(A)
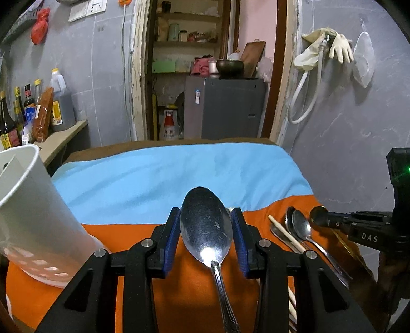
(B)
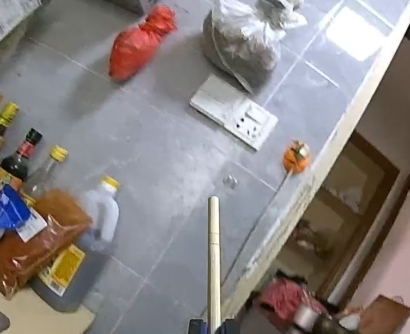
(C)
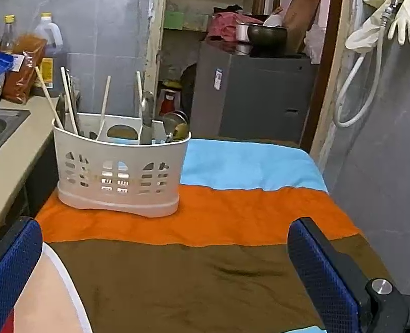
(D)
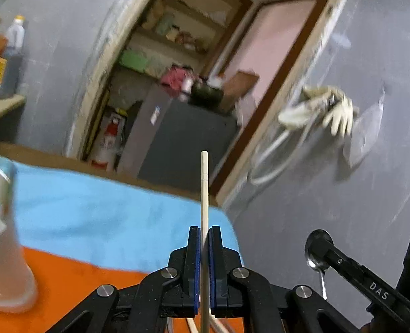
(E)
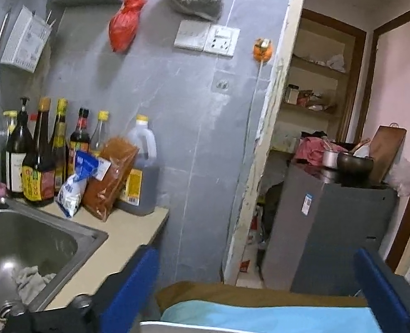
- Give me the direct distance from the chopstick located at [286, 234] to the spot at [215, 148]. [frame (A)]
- From the chopstick located at [286, 234] to the spot at [215, 148] it is 188 mm.
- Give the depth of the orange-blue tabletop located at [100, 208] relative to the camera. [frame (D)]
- From where the picture was taken, the orange-blue tabletop located at [100, 208] is about 262 mm away.
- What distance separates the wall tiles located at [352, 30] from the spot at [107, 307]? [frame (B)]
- Straight-line distance, the wall tiles located at [352, 30] to the spot at [107, 307]: 880 mm.
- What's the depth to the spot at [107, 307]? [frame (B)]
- The range from the camera to the spot at [107, 307] is 618 mm.
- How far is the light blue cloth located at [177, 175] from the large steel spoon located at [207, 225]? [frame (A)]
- The real-world distance between the light blue cloth located at [177, 175] and the large steel spoon located at [207, 225] is approximately 138 mm.
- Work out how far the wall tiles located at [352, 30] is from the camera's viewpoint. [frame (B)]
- The camera is separated from the wall tiles located at [352, 30] by 767 mm.
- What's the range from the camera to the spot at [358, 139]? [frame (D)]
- The distance between the lens and the spot at [358, 139] is 560 mm.
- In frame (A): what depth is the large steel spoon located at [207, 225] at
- The camera depth at the large steel spoon located at [207, 225] is 107 mm.
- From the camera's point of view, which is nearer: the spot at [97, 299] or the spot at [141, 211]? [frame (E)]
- Of the spot at [97, 299] and the spot at [141, 211], nearest the camera position is the spot at [97, 299].
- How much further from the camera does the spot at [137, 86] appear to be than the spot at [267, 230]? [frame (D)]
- The distance from the camera to the spot at [137, 86] minus the distance to the spot at [267, 230] comes out to 846 mm.
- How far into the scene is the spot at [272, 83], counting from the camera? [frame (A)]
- Relative to the camera, the spot at [272, 83] sits at a depth of 775 mm.
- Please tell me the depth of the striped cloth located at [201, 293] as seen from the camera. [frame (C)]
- The camera is separated from the striped cloth located at [201, 293] by 339 mm.
